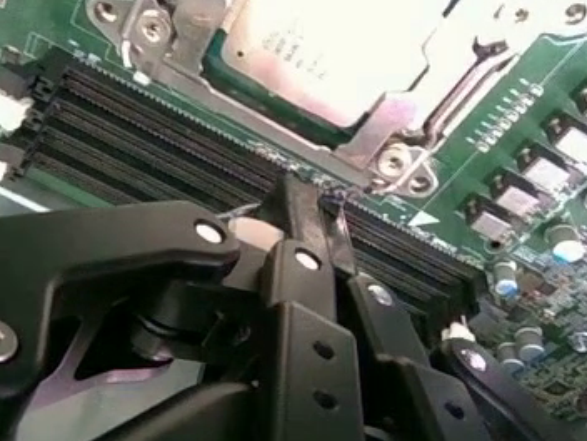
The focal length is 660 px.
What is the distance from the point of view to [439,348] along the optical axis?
0.398 feet

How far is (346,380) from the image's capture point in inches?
3.46

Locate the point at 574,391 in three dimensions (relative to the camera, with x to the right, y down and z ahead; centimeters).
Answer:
(10.0, 6.1, 23.9)

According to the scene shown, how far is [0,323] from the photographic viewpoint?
71 millimetres

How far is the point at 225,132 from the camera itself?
182 millimetres

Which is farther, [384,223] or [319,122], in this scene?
[384,223]

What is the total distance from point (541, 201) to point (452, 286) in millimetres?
37

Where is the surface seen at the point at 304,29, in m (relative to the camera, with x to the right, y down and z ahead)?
(0.002, -0.043, 0.153)

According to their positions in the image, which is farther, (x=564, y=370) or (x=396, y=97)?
(x=564, y=370)

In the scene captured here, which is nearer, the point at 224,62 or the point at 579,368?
the point at 224,62

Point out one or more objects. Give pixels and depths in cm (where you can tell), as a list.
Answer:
- thin wire lever (486, 57)
- cpu cover (189, 14): 15.4 cm

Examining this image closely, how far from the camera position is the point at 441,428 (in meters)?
0.09

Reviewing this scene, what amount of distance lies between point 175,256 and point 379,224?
10.3 cm

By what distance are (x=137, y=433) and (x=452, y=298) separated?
0.486 ft

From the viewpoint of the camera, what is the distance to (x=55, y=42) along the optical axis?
0.17m

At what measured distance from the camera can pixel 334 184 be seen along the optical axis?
0.19 meters

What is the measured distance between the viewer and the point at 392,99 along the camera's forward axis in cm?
16.2

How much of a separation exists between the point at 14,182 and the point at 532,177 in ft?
0.48
